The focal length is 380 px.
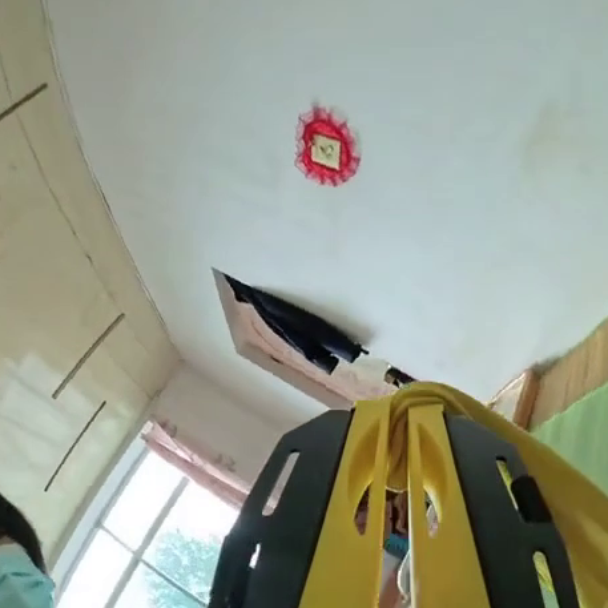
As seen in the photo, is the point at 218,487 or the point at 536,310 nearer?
the point at 536,310

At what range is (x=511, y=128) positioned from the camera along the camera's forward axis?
87.8cm

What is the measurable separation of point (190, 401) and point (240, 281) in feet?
7.438

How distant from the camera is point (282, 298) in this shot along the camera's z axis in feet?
7.013

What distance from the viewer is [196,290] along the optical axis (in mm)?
2688

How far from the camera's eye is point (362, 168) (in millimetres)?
1284

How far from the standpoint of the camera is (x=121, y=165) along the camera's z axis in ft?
6.978

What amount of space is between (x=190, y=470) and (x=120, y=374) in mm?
1201

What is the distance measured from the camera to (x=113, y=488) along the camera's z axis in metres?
3.705

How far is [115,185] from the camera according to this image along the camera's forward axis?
2329 millimetres

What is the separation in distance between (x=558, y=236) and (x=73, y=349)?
3.254m

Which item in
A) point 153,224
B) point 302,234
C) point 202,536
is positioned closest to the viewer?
point 302,234

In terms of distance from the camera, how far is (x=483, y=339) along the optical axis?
56.35 inches

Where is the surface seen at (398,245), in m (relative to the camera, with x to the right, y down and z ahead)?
(0.345, -0.229, 1.414)

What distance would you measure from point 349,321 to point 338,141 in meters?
0.932

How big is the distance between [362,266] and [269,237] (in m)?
0.493

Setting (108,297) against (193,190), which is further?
(108,297)

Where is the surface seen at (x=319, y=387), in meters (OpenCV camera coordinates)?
(0.115, 0.652, 2.934)

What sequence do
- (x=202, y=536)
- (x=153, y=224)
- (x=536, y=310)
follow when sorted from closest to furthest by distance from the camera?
(x=536, y=310), (x=153, y=224), (x=202, y=536)

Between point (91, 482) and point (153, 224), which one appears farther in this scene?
point (91, 482)

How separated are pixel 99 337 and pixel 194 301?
987 mm

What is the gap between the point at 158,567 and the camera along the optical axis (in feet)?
10.760

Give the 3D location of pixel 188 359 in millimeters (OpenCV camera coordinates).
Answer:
(-1282, 558, 4110)
